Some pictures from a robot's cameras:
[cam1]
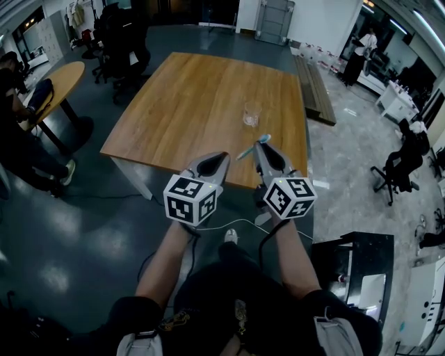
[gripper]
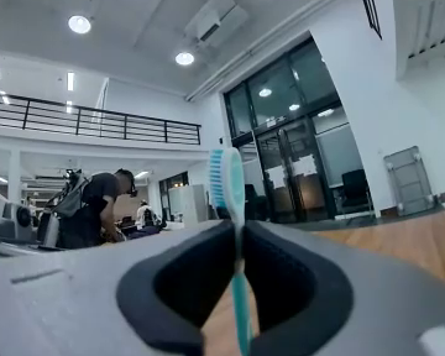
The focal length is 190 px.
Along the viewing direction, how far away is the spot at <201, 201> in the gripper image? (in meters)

6.8 m

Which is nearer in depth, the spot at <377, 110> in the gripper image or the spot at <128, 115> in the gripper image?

the spot at <377, 110> in the gripper image

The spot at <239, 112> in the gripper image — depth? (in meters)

5.9 m

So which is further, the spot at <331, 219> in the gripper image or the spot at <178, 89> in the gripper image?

the spot at <178, 89> in the gripper image

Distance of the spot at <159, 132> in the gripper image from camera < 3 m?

no

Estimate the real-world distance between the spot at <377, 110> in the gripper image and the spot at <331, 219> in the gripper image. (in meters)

2.6 m

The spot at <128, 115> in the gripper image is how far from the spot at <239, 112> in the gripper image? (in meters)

3.6 m

